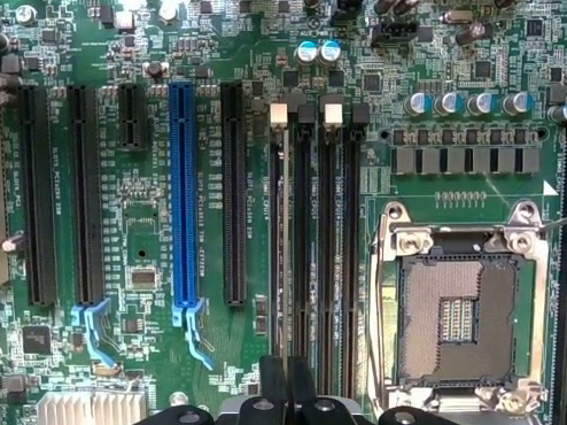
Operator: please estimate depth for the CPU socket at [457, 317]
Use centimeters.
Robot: Around 20.3 cm
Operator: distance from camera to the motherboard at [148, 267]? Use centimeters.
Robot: Around 19.1 cm
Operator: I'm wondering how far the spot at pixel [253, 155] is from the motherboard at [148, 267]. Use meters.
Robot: Around 0.065 m
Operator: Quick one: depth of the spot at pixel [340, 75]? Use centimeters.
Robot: Around 18.8 cm
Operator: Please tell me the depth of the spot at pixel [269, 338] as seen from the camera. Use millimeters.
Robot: Around 198 mm
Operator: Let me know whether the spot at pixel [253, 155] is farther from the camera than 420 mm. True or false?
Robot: False
